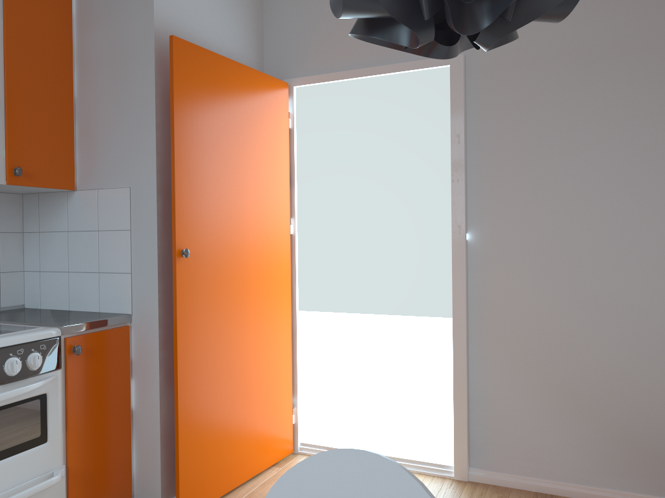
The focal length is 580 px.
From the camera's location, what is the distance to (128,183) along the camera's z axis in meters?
2.49

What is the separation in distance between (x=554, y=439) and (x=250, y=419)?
55.9 inches

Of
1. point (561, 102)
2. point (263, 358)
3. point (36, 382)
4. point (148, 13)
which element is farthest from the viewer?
point (263, 358)

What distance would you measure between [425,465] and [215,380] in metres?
1.15

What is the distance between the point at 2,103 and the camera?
2.30m

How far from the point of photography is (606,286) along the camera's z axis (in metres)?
2.53

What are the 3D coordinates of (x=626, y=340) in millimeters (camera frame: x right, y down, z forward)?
(1353, 427, 2503)

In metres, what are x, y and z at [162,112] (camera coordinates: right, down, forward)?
(-0.65, -0.56, 2.47)

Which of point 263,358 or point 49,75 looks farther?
point 263,358

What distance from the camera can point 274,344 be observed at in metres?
2.99

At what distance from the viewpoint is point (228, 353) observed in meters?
2.66

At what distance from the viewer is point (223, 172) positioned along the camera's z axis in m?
2.64

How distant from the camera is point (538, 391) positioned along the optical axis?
8.72ft

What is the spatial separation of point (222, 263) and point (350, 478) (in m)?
1.85

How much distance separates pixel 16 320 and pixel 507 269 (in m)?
2.16

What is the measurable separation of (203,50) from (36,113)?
0.75m

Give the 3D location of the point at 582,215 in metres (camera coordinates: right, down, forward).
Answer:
(1.19, -0.12, 2.57)

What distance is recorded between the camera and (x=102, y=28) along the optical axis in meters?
2.54

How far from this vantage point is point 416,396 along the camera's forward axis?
8.16m

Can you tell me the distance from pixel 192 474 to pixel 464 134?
6.48 feet

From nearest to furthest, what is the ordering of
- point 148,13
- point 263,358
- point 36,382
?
1. point 36,382
2. point 148,13
3. point 263,358

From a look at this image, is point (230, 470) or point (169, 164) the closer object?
point (169, 164)

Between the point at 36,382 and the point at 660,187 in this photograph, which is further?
the point at 660,187
